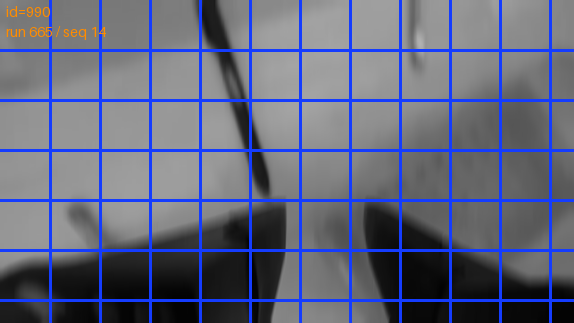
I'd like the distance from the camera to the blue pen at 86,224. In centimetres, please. 16.9 cm.
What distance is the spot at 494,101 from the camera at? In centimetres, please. 21.5 cm.
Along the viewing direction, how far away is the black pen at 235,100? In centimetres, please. 18.6 cm.
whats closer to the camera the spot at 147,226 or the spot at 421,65 The spot at 147,226.
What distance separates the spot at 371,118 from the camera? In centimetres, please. 20.3 cm.
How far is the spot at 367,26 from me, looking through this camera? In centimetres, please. 20.6 cm.
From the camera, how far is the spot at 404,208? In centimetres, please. 19.7 cm.
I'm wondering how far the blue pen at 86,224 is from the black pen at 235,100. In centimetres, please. 11.5 cm.
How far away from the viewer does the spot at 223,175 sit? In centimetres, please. 18.4 cm.
